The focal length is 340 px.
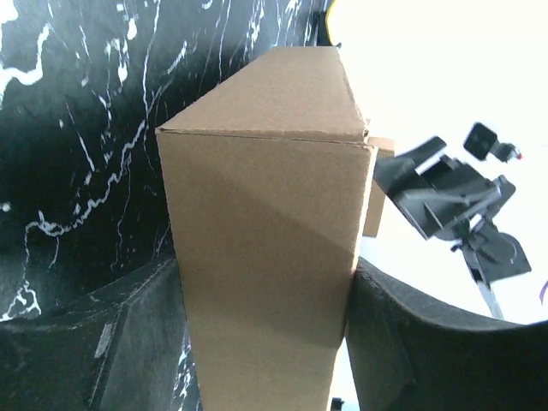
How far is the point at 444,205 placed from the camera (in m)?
0.395

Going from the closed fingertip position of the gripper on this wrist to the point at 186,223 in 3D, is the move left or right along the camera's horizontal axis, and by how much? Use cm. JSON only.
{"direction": "left", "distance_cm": 2.5}

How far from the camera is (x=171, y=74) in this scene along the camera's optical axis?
0.200 m

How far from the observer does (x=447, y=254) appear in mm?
760

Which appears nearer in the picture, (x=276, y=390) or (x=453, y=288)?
(x=276, y=390)

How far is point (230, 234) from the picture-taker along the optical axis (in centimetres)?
10.8

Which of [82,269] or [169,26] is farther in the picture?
[169,26]

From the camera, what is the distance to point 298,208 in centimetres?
10.0

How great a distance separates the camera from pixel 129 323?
0.259 feet

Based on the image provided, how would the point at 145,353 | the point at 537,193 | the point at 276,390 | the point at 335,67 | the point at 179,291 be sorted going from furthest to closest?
1. the point at 537,193
2. the point at 335,67
3. the point at 276,390
4. the point at 179,291
5. the point at 145,353

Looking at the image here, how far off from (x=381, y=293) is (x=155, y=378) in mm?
69

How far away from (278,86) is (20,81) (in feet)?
0.317

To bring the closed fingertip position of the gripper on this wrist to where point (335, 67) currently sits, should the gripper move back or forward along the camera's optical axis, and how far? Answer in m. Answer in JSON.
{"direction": "forward", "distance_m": 0.033}

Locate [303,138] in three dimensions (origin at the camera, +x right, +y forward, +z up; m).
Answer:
(0.010, 0.090, 0.019)

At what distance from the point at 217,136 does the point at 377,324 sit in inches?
2.61

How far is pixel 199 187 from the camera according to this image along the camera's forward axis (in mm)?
101

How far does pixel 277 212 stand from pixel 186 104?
14.9 cm

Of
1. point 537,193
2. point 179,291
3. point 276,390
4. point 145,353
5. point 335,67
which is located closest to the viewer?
point 145,353

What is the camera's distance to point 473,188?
15.47 inches

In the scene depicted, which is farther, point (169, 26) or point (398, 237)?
point (398, 237)

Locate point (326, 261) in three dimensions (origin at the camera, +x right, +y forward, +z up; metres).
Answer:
(0.019, 0.107, -0.017)

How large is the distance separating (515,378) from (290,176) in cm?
6.6

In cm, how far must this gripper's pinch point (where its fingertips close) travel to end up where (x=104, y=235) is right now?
8.6

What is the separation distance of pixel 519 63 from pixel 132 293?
3.167 ft

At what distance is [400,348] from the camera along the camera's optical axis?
74mm

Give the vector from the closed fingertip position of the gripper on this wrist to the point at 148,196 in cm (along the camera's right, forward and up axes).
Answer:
(-7.0, 5.2, 2.6)

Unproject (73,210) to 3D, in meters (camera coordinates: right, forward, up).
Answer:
(-0.089, 0.152, -0.001)
